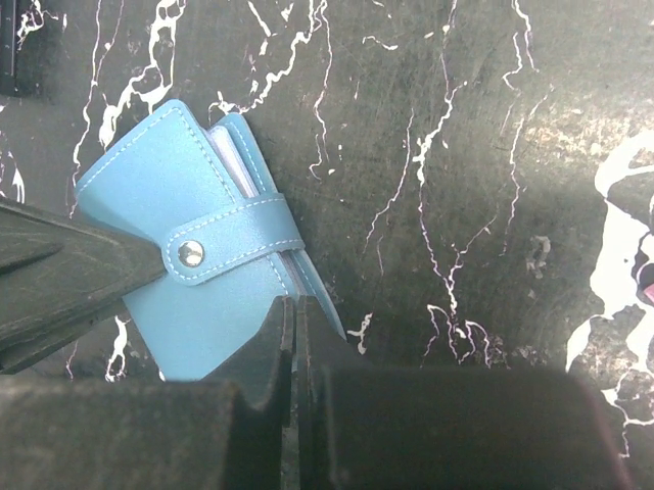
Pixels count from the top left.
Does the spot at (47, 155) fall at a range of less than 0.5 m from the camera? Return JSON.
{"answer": true}

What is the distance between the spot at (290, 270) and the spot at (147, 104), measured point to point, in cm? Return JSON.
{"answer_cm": 11.2}

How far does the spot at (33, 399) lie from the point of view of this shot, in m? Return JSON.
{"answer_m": 0.032}

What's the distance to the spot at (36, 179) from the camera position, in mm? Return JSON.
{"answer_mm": 245}

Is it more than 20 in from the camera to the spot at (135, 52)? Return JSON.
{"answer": false}

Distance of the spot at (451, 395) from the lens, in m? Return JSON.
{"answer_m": 0.033}

